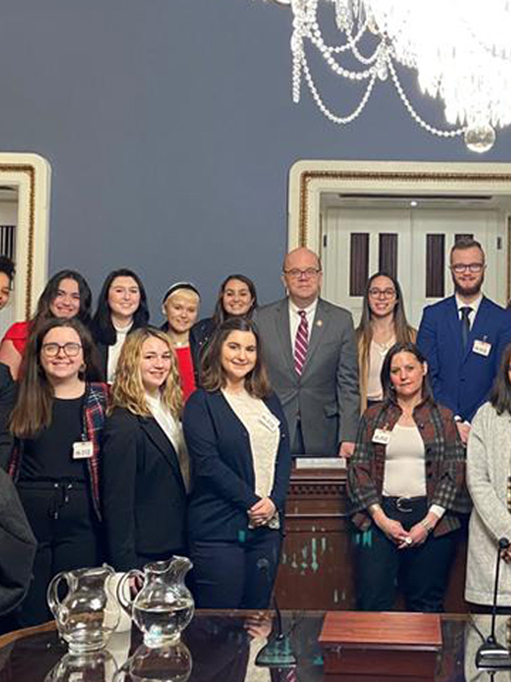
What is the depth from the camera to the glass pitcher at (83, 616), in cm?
224.6
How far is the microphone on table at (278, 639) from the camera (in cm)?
223.2
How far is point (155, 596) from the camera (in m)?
2.275
